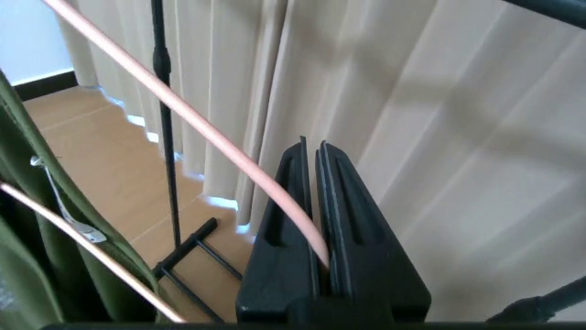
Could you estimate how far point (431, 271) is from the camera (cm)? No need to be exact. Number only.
78

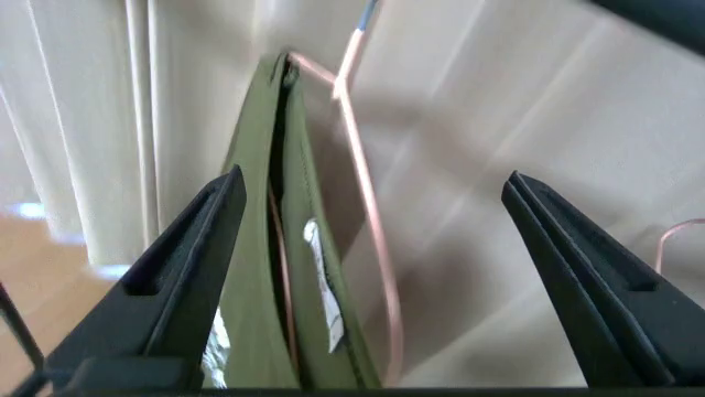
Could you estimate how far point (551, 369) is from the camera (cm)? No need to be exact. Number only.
58

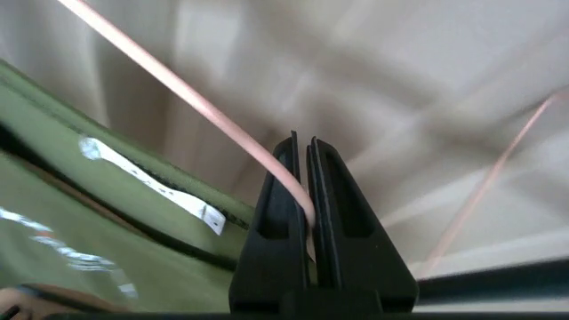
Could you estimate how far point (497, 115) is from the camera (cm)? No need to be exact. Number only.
34

